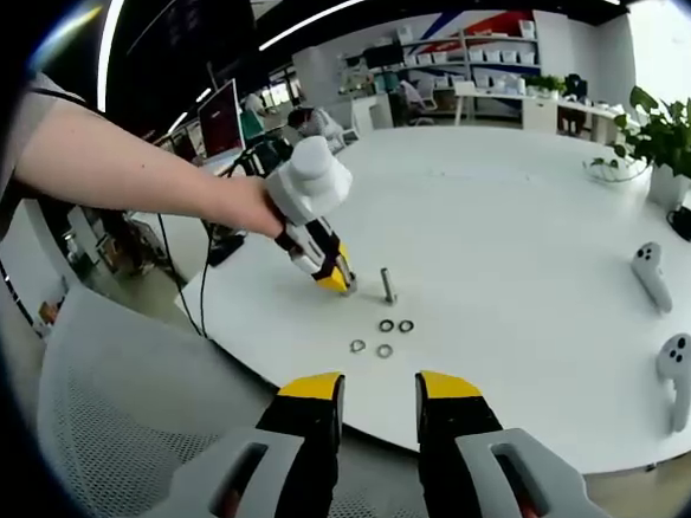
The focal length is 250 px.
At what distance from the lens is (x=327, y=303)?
37.4 cm

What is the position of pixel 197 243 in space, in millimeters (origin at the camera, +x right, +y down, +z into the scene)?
(-1398, -155, 2055)

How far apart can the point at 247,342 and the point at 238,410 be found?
0.116 metres

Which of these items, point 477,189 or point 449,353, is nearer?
point 449,353

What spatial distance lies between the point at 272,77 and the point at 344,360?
6088 millimetres

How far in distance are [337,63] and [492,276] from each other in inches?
223.42

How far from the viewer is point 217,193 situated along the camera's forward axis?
23.4 cm

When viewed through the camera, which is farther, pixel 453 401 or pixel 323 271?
pixel 323 271

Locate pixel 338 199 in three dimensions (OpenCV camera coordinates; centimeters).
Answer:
(-0.7, -6.0, 24.8)

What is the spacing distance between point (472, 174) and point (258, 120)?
7.150 feet

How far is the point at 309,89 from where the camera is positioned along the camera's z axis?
4.514 metres

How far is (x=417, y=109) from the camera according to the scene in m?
3.706

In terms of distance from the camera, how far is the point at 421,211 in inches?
19.22

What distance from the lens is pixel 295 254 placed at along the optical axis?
0.954ft

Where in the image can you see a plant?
(676,134)

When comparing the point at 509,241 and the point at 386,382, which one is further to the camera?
the point at 509,241

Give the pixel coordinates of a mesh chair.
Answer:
(126, 429)

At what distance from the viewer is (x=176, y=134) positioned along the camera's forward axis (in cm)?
385.3

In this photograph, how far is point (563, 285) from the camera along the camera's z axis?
0.827 ft
